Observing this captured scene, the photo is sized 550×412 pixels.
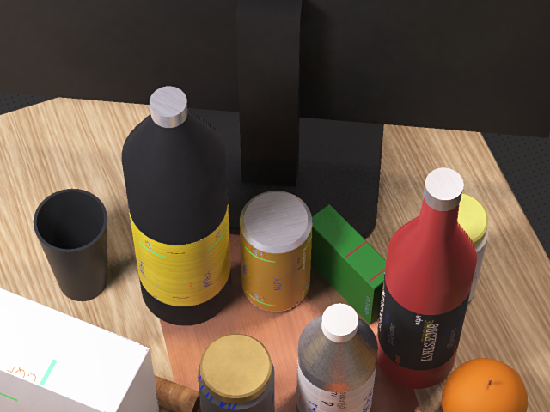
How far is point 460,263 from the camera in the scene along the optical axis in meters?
1.324

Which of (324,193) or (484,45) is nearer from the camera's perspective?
(484,45)

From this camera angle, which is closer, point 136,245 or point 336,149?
point 136,245

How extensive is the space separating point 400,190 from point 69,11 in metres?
0.391

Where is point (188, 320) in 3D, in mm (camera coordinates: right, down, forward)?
(-82, 109, 1517)

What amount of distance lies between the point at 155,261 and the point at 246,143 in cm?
17.4

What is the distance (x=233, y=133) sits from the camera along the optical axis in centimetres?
162.9

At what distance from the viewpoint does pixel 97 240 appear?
144.5 centimetres

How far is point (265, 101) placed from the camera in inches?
58.06

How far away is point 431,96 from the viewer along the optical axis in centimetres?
148.7

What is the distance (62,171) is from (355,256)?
1.086ft

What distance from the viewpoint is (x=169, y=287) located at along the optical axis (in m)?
1.464

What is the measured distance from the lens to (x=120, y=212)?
5.225ft

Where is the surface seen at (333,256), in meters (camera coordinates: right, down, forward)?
(0.054, 0.047, 1.499)

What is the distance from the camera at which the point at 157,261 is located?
1427 millimetres

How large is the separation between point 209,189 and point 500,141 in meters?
1.109
